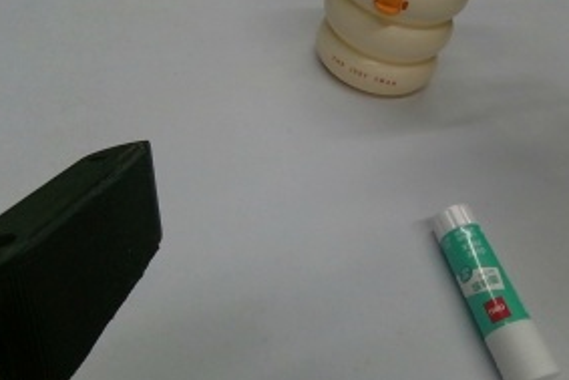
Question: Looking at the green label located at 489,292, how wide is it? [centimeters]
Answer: 2.3 centimeters

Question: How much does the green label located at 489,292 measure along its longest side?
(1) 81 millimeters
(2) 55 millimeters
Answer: 2

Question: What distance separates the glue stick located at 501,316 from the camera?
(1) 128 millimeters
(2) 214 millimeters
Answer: 2

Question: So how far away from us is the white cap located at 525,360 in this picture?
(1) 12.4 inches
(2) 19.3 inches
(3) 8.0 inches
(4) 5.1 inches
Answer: 3

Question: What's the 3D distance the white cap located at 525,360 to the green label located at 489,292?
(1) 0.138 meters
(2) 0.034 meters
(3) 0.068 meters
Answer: 2

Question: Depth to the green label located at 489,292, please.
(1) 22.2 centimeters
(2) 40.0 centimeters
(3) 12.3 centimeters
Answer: 1

